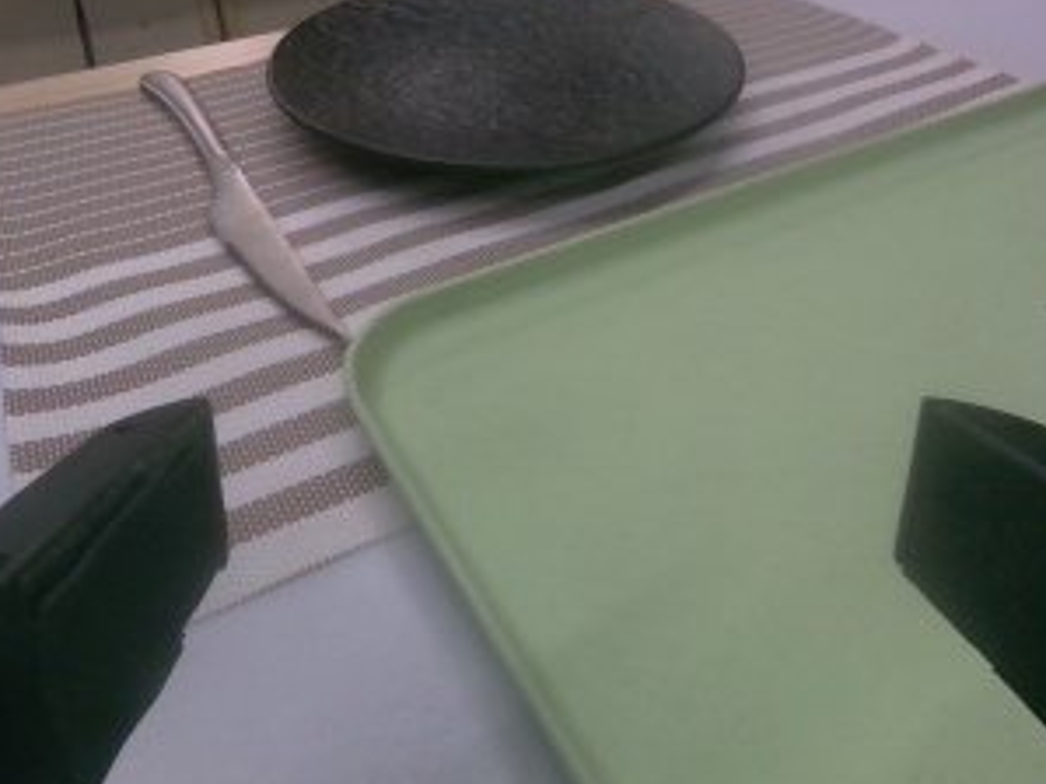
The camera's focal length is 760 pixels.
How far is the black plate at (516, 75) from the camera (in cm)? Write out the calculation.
Actual size ~ 19.9 cm
Opposite edges: (271, 73), (743, 73)
Size in the image = 743 - 271 = 472 px
Distance = focal length * actual size / size in the image = 760 * 19.9 / 472 = 32.0 cm
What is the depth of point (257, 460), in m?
0.20
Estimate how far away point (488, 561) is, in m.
0.18
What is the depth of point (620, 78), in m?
0.34
